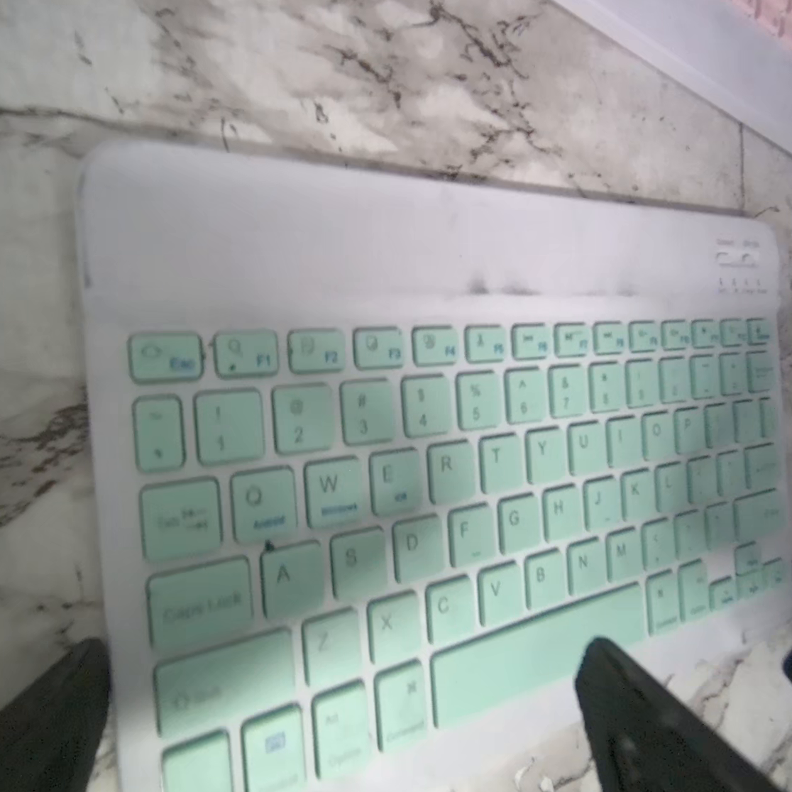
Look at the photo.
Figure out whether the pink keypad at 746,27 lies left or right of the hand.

Right.

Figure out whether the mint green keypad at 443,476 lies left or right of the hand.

Right.

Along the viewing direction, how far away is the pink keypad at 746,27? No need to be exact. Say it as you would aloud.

Eighteen centimetres.

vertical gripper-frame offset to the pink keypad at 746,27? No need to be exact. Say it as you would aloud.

Twelve centimetres up.

